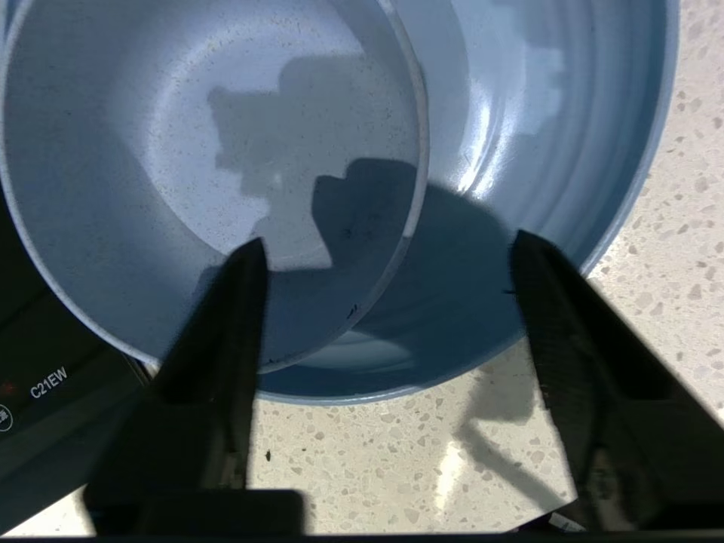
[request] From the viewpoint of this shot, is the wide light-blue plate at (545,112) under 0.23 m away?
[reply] yes
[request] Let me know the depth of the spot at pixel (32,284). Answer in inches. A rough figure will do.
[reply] about 8 in
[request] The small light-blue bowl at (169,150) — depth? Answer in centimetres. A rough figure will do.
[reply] about 19 cm
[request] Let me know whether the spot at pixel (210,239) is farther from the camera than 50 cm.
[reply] no
